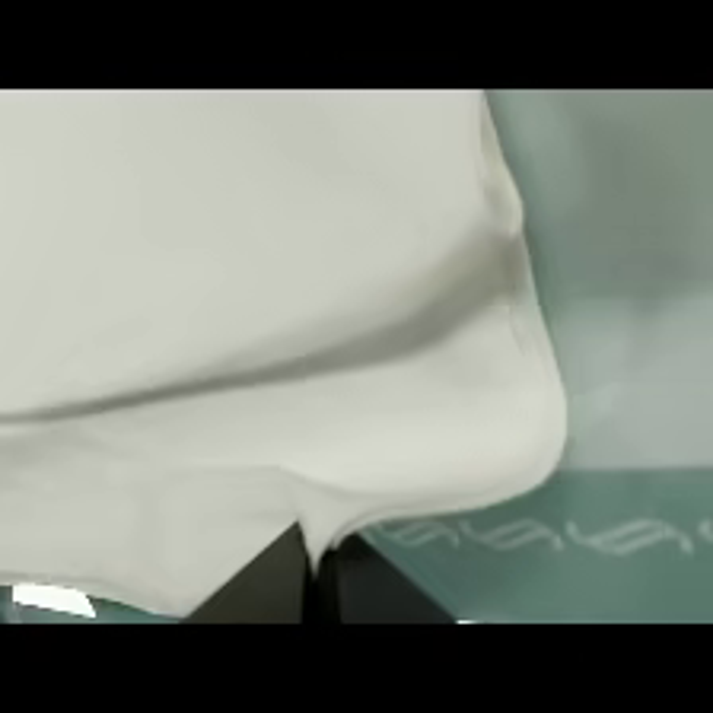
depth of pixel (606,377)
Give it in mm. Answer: About 202 millimeters.
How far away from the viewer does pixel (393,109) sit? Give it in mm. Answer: About 205 millimeters.
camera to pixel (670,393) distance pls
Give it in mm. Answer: About 193 millimeters.
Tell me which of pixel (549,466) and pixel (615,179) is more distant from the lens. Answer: Pixel (549,466).
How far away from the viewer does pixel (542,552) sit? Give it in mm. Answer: About 230 millimeters.
